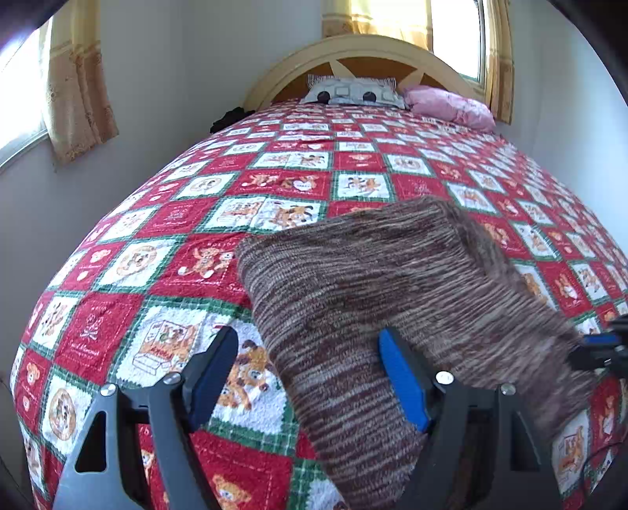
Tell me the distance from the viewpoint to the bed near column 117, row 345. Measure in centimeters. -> about 14.7 cm
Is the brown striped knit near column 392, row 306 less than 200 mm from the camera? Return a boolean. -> true
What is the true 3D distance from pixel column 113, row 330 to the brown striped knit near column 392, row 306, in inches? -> about 8.9 in
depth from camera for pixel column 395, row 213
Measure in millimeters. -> about 192 mm
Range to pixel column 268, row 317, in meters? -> about 0.130 m
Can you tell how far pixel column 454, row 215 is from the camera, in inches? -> about 7.2 in
